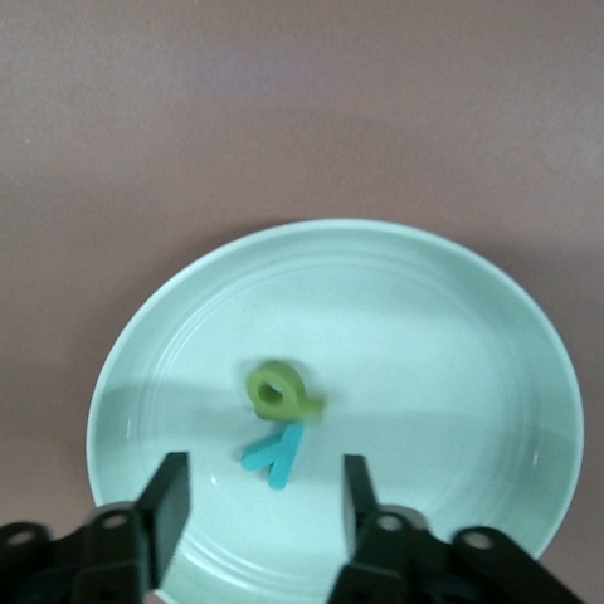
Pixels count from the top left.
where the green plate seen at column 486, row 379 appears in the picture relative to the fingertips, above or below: Above.
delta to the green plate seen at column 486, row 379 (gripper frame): Right 90 mm, up 23 mm, forward 43 mm.
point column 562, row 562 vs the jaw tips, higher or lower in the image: Lower.
